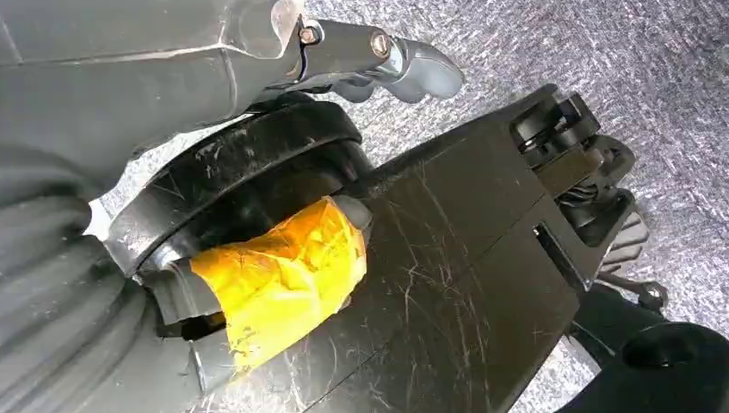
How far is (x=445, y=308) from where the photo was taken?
12.1cm

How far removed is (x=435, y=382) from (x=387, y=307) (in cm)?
2.6

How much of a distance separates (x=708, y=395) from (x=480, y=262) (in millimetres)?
148

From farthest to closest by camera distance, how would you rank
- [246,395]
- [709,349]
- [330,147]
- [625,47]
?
[625,47] → [709,349] → [330,147] → [246,395]

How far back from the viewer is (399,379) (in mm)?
110

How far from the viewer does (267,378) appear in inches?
3.93

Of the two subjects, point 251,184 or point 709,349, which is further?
point 709,349

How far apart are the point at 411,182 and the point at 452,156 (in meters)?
0.023

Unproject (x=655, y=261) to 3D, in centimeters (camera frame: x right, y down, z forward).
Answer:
(41.0, 7.7, 53.0)

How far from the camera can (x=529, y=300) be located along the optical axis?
13.7 cm

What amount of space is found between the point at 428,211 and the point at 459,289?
2.7 cm

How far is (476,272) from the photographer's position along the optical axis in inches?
5.13

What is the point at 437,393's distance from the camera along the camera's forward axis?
4.42 inches

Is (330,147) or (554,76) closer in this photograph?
(330,147)

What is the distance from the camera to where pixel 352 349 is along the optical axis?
108 millimetres

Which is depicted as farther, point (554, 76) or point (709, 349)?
point (554, 76)

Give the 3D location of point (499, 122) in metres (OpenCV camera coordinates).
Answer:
(0.056, -0.035, 0.160)

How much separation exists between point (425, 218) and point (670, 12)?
0.519 meters

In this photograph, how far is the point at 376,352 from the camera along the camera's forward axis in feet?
0.359

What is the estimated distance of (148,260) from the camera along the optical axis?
120mm

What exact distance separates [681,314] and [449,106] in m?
0.453

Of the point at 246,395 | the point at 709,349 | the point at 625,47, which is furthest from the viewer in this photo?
the point at 625,47

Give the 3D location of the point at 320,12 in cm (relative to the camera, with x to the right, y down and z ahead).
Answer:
(-7.7, -33.9, 68.2)
